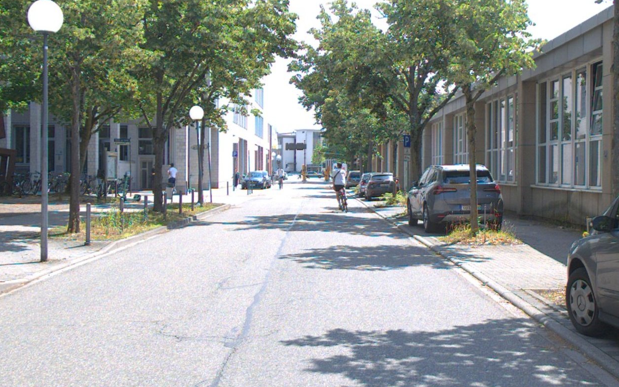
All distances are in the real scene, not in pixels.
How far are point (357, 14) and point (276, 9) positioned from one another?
395cm

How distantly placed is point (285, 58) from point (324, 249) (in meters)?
13.1

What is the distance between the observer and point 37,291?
1049cm

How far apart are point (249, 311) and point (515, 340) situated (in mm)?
2944

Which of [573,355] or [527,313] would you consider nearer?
[573,355]

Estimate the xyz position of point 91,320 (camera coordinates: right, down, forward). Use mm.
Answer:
(-2276, 1259, 8543)

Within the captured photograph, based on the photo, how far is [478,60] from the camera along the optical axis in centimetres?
1573

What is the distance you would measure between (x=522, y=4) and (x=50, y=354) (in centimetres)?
1157

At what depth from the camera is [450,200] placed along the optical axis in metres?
19.4

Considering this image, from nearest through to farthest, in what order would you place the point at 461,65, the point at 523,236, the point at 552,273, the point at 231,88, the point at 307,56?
the point at 552,273, the point at 461,65, the point at 523,236, the point at 307,56, the point at 231,88

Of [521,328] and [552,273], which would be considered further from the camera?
[552,273]

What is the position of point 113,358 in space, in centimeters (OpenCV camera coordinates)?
(-161, 129, 673)

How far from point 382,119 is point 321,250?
15259 mm

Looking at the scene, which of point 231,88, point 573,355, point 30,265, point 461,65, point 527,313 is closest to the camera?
point 573,355

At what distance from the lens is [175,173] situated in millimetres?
50021

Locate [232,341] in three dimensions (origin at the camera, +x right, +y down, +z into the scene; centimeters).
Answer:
(-69, 127, 736)

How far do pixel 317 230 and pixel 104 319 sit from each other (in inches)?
490

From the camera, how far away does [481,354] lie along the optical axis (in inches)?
267

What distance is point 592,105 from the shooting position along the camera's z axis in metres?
19.9

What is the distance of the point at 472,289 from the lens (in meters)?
10.4

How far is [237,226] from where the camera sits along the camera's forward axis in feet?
74.5

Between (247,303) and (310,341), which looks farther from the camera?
(247,303)

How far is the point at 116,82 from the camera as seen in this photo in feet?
66.0
